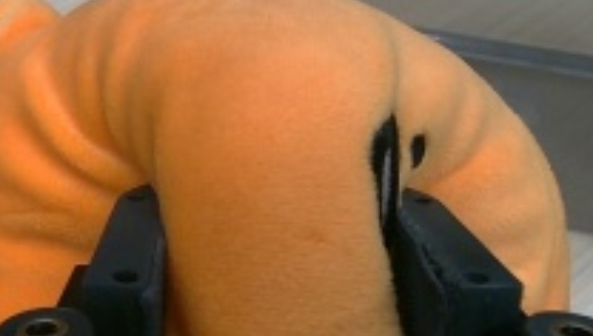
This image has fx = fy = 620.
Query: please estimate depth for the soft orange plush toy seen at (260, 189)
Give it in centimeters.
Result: That's 8.6 cm.
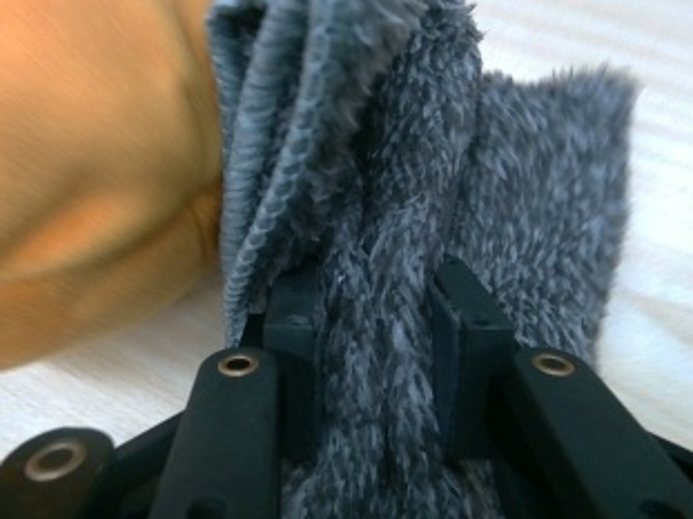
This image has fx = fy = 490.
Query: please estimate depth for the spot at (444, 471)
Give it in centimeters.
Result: That's 8.2 cm.
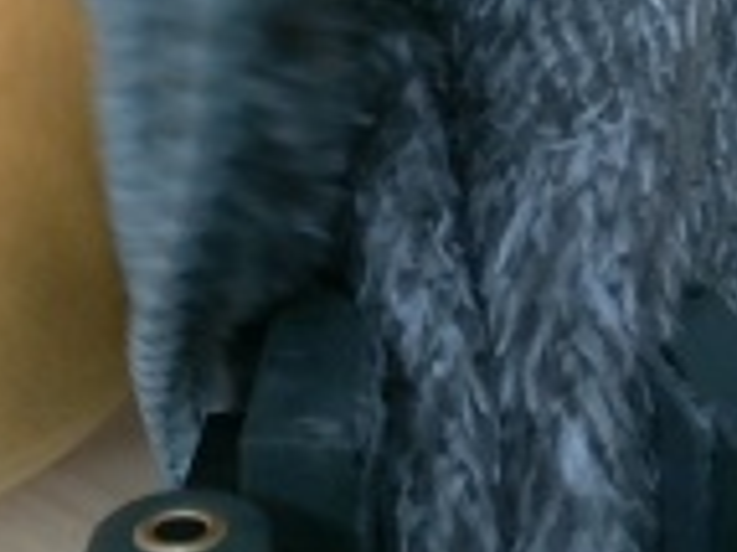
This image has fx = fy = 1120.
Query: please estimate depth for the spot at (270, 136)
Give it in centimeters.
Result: That's 9.0 cm.
